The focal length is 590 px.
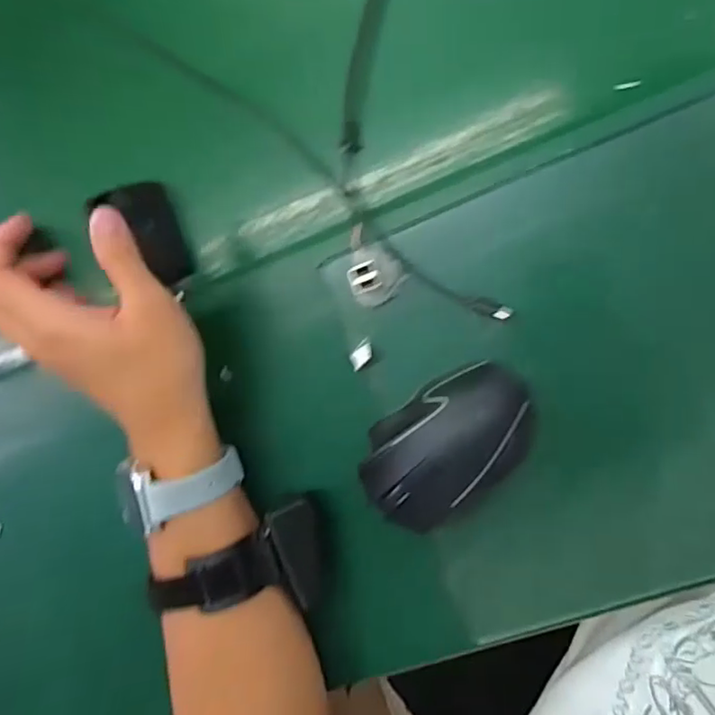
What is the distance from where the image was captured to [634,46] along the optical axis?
1.424 feet

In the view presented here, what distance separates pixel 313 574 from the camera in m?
0.41

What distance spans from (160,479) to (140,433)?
0.099 feet

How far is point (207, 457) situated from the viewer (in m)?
0.39

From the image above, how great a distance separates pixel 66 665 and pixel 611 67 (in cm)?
83.7

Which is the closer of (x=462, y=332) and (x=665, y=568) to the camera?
(x=462, y=332)

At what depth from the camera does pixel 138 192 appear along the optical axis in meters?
0.40

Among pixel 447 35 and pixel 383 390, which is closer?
pixel 383 390

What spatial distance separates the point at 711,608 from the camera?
326mm

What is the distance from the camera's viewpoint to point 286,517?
1.299ft

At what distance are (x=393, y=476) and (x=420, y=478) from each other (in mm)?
17

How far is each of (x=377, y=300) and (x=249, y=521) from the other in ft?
0.55

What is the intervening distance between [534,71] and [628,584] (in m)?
0.45

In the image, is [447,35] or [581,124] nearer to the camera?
[581,124]

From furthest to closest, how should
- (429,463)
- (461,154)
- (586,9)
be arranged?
1. (586,9)
2. (461,154)
3. (429,463)

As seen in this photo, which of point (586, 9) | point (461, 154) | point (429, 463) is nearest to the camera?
point (429, 463)

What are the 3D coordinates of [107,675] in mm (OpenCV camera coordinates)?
(-286, 376, 769)

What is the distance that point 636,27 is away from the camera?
0.43 metres

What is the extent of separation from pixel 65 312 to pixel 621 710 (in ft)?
1.33

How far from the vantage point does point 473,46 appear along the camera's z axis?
1.603 feet

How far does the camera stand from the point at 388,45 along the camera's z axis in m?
0.49

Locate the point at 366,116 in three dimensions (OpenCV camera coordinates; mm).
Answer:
(11, -210, 513)

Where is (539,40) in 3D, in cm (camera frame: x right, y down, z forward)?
(15.5, -26.6, 47.0)
